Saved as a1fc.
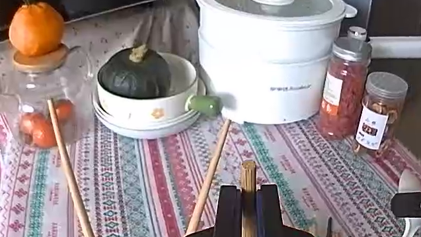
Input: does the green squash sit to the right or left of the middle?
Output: Left
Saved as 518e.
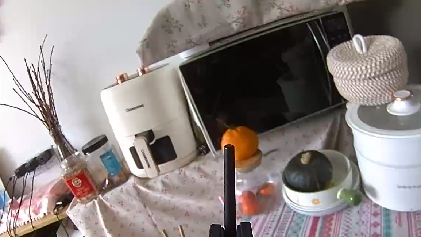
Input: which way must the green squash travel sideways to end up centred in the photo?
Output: Left
